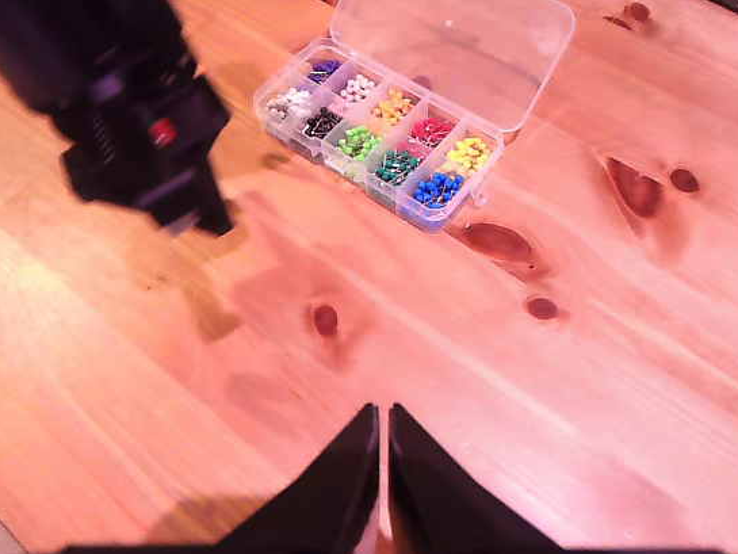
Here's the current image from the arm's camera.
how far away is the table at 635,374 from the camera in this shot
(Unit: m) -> around 0.270 m
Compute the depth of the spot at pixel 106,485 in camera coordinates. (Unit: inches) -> around 10.0 in
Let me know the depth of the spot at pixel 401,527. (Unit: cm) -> around 10.6 cm
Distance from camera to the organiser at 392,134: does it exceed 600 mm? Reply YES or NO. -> NO
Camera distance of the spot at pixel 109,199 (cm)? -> around 21.2 cm
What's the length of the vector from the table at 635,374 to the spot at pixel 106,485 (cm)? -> around 23.1 cm
